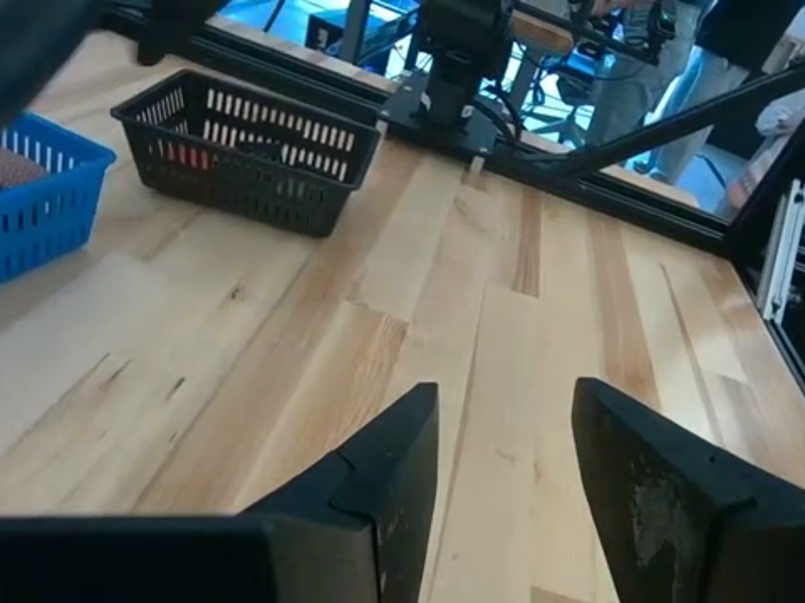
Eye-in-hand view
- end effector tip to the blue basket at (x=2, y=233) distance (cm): 26
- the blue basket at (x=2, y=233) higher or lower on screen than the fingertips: higher
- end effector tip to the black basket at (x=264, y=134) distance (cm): 39
